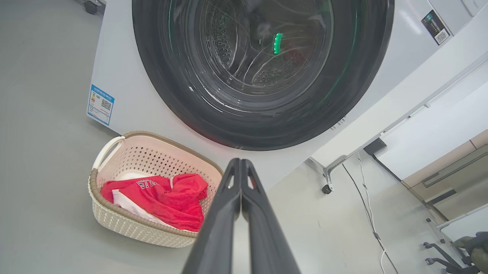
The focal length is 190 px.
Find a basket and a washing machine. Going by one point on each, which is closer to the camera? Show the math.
Basket: pixel (146, 155), depth ≈ 44.0 cm
Washing machine: pixel (244, 77), depth ≈ 39.3 cm
Compare the depths: 39.3 < 44.0
Closer to the camera: washing machine
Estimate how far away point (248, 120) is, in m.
0.389
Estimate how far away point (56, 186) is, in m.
0.324
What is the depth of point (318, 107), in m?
0.351
